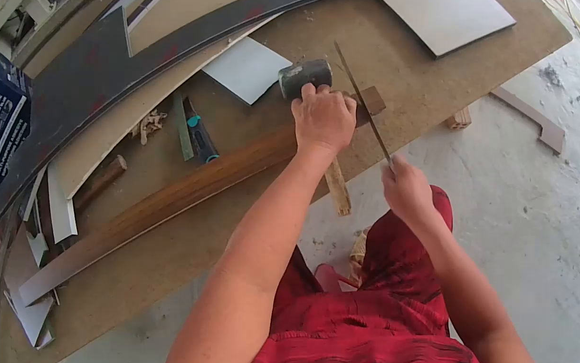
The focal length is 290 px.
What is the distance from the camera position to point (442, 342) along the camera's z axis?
0.724 feet

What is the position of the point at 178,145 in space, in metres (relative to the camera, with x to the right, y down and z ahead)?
(-0.202, -0.062, 0.494)

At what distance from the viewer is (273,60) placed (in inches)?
19.82

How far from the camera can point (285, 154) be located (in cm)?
42.6

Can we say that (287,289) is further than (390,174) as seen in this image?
Yes

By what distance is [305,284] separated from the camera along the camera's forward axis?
0.548 meters

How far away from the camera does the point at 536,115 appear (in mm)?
1010

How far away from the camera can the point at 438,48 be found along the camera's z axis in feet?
1.559

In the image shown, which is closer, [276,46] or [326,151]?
[326,151]

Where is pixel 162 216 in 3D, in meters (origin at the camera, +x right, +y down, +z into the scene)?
(-0.203, 0.054, 0.428)

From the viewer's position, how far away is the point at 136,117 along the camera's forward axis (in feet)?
1.600

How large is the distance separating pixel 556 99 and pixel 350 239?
1.354 meters

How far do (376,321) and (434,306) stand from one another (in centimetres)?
15.9

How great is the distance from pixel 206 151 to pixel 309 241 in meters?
0.634

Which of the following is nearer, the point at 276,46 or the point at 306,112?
the point at 306,112

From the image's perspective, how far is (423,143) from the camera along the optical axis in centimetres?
102.8

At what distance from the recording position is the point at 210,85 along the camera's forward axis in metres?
0.534

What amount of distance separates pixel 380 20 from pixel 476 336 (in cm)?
58.8

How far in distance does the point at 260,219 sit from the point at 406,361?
199 mm

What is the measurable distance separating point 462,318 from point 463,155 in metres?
0.886

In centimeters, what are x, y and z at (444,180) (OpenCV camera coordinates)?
(57.8, -0.1, 99.4)
